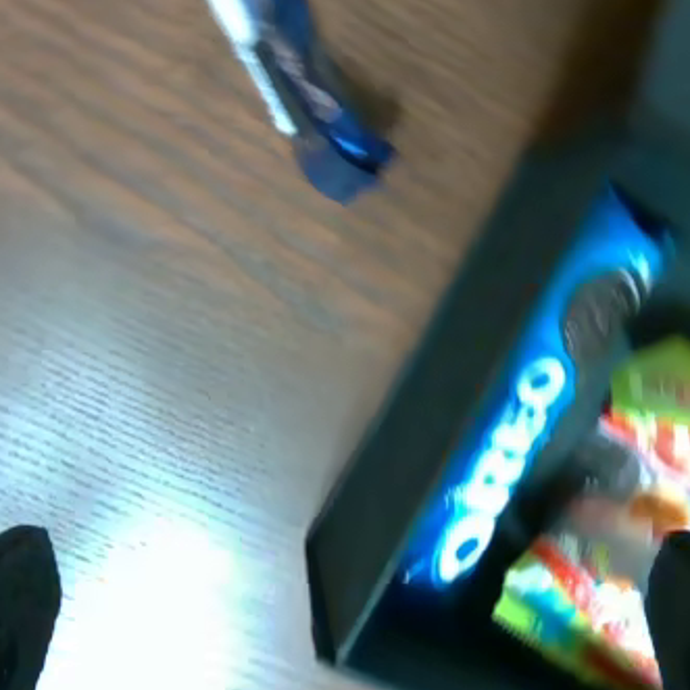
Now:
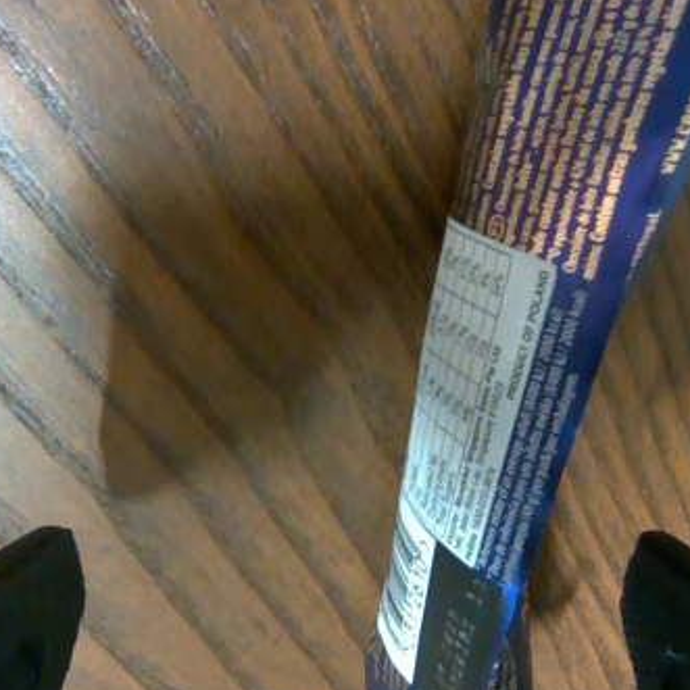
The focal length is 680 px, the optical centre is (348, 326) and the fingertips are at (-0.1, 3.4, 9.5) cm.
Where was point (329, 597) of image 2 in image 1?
[264, 163]
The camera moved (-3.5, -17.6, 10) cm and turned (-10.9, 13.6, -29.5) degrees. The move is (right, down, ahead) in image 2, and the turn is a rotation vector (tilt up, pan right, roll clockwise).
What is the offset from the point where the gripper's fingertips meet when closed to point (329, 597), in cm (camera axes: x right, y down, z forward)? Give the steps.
Same point in image 1: (264, 163)
Lens distortion: small
Corrected for the turn = (264, 163) rotated by (10.9, -13.6, 29.5) degrees = (227, -55)
Disparity in y = -55 - 597 = -652 px
Pixels from centre = -55 - 326 = -381 px
Depth = (focal length × move down - pixels from centre × move ahead) / disparity = (680 × (-17.6) - (-381) × 10) / (-652) = (-11968 - (-3810)) / (-652) = -8158 / (-652) = 12.5 cm
Right of the camera = (x - centre x) × depth / focal length = (329 - 348) × 12.5 / 680 = -0.3 cm
Down from the camera = (y - centre y) × depth / focal length = (597 - 326) × 12.5 / 680 = 5.0 cm
From the fingertips = (right, down, depth) - fingertips = (-0.3, 5.0, 12.5) - (-0.1, 3.4, 9.5) = (-0.2, 1.6, 3.0) cm
Between the fingers? no
